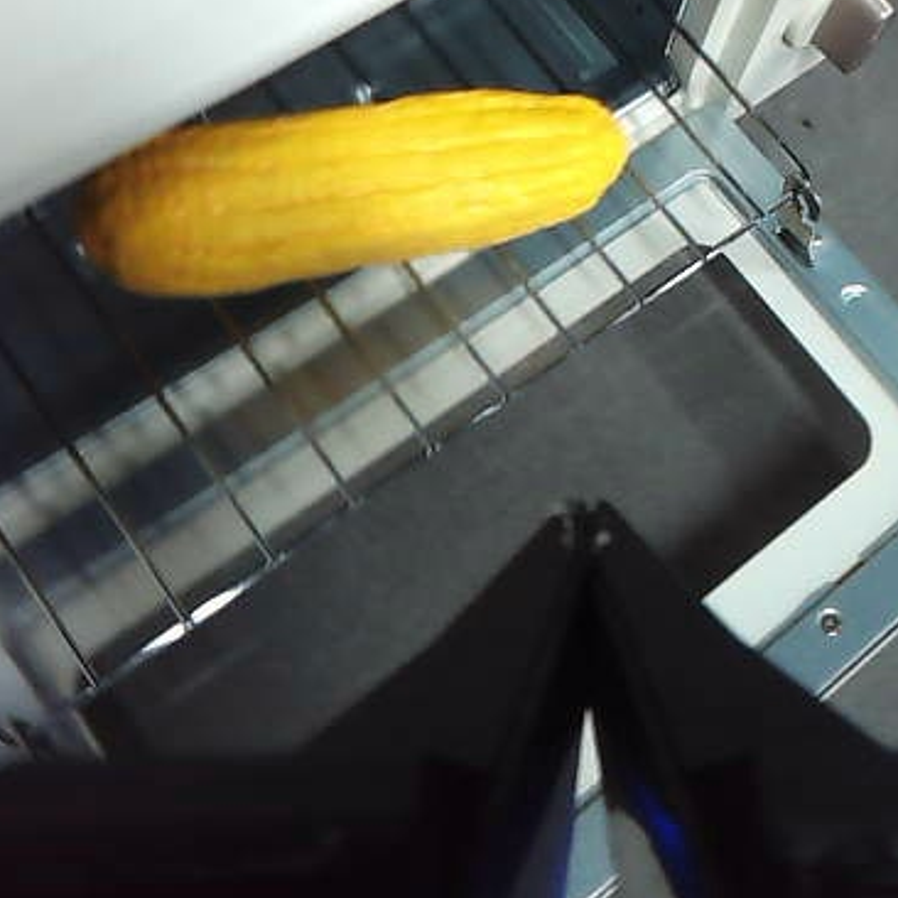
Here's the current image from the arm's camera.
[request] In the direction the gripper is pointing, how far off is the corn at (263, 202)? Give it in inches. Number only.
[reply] 5.7
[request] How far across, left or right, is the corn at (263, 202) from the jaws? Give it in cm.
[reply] left: 7.5
